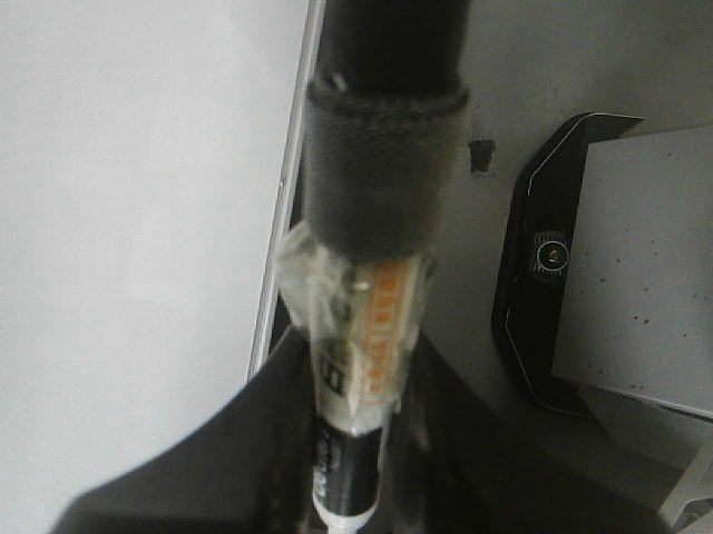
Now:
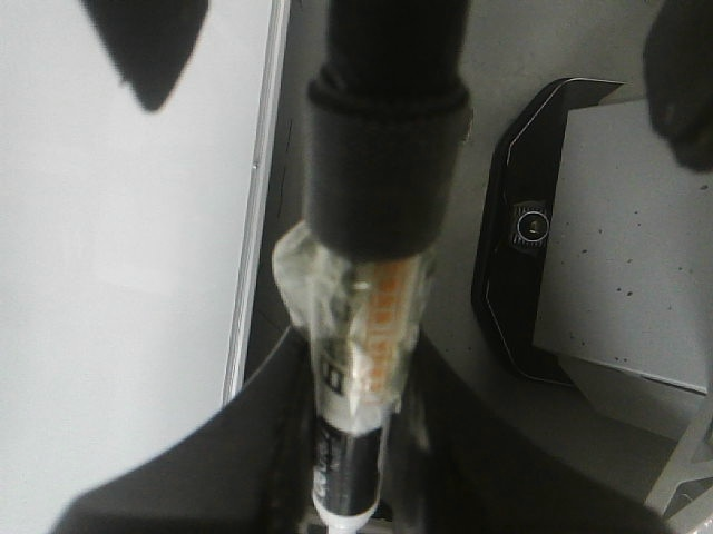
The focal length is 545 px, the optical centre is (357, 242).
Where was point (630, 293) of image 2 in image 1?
[646, 321]
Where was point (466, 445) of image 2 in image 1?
on the gripper
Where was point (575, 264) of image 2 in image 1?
[593, 293]
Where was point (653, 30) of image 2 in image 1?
moved
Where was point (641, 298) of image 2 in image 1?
[657, 326]
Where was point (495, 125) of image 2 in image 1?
[517, 157]
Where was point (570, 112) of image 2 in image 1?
[591, 145]
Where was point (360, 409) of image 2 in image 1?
moved
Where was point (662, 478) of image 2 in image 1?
[670, 499]
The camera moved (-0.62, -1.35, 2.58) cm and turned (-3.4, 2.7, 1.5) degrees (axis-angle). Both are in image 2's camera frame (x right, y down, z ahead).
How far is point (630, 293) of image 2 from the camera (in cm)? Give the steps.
Match in image 1: (646, 321)
Lens distortion: small
Without the rotation = (646, 321) rotated by (3.4, -2.7, -1.5) degrees = (614, 280)
Shift in x = 614 - 630 = -16 px
Pixels from centre = 614 - 357 = 257 px
Depth = (focal length * move right - pixels from centre * move ahead) / shift = (545 * (-0.62) - 257 * 2.58) / (-16) = (-337.9 - 663.06) / (-16) = -1000.96 / (-16) = 62.6 cm
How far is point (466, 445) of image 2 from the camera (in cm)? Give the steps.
Match in image 1: it moves with the camera, so can't triangulate
Depth by eye: about 7.6 cm
